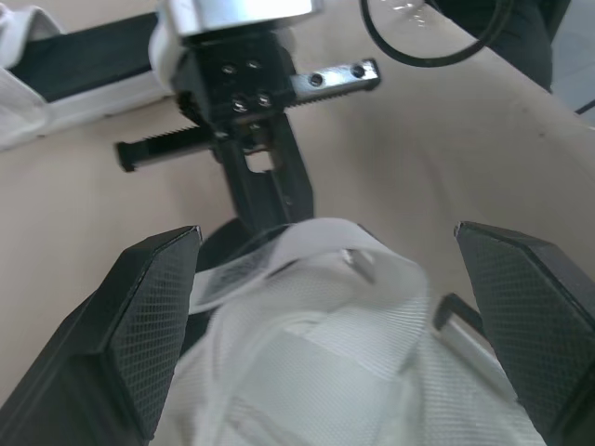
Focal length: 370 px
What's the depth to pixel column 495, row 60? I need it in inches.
11.1 inches
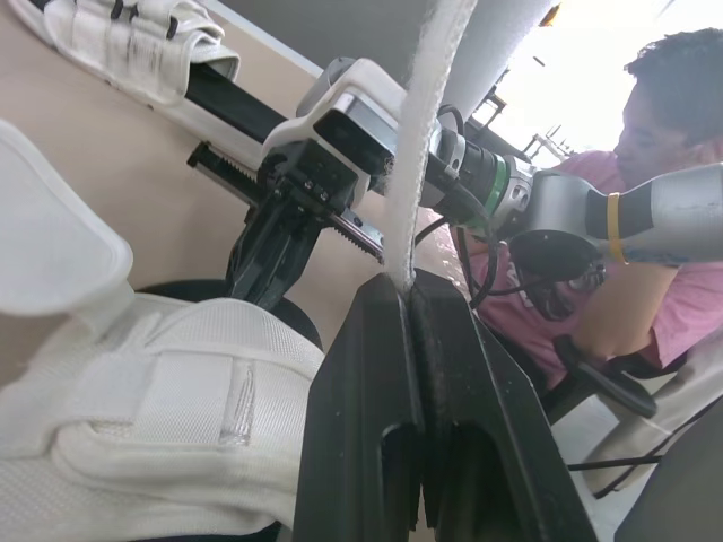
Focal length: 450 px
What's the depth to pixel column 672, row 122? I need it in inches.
27.7 inches
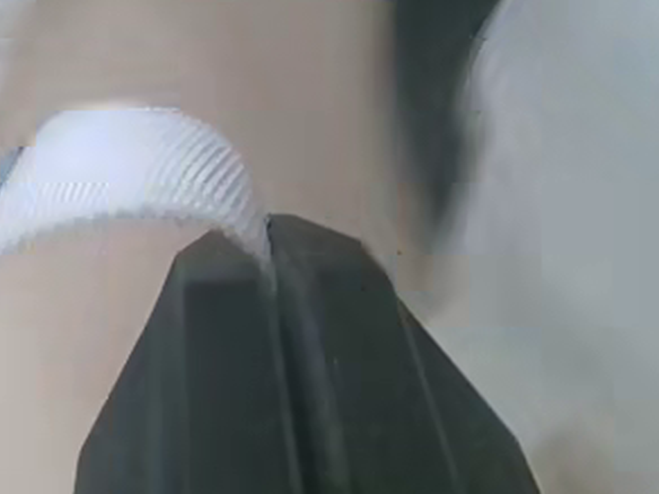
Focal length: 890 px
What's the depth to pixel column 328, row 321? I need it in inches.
2.8 inches
